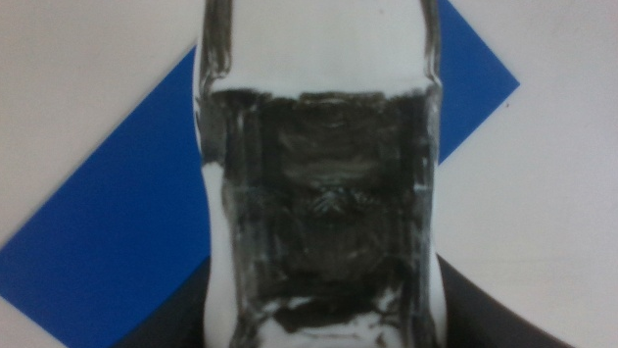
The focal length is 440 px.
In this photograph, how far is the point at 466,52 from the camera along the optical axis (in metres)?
0.175

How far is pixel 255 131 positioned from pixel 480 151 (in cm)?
13.5

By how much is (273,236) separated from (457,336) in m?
0.044

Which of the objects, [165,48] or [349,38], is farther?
[165,48]

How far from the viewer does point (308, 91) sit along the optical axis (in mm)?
75

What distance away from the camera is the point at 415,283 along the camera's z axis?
11.0 cm

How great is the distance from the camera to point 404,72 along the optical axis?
0.079 m

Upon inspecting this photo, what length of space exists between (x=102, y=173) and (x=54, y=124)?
2.4cm

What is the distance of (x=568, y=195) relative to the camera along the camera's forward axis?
0.619 ft

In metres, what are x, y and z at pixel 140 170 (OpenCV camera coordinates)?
(-0.065, -0.002, 0.172)

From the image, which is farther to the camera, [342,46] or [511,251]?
[511,251]

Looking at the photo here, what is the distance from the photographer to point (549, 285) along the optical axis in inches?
7.61

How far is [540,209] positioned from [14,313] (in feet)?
0.712

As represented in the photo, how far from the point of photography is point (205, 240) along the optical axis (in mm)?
178

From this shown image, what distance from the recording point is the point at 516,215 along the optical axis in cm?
18.8

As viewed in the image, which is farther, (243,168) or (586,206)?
(586,206)

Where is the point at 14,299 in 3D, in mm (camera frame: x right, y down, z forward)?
(-113, 48, 171)
